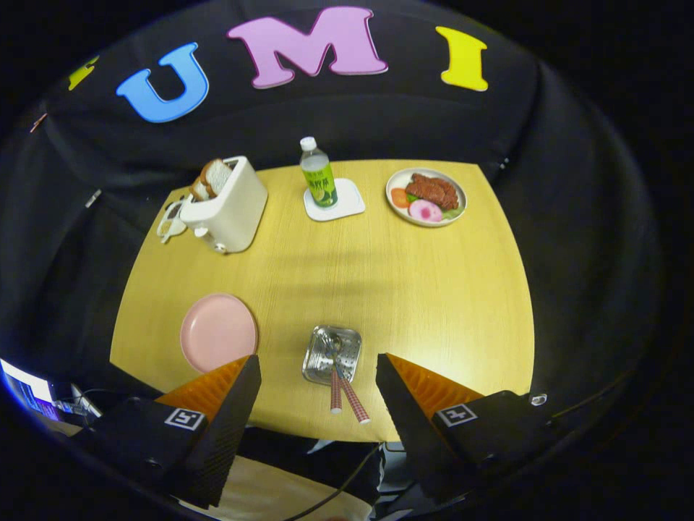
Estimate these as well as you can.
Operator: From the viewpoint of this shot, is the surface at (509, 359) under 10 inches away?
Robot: no
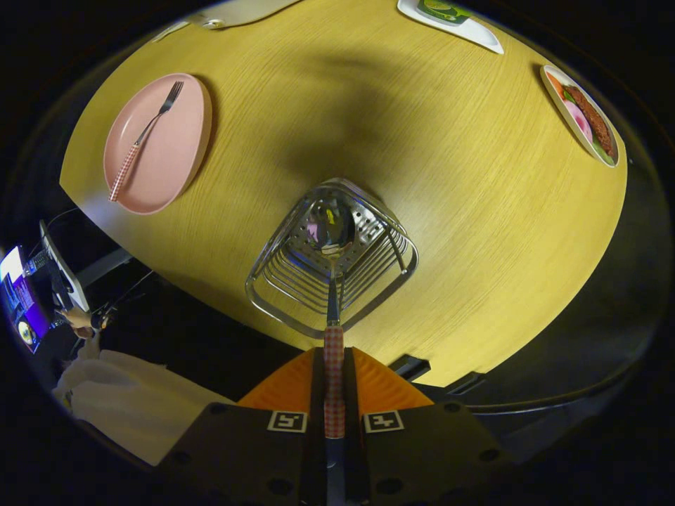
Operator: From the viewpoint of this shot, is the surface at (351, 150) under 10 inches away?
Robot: yes
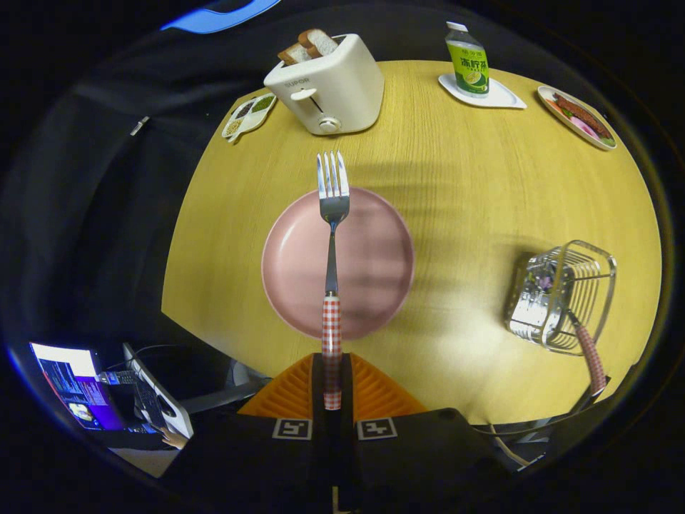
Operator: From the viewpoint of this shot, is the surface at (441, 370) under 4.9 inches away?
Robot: no
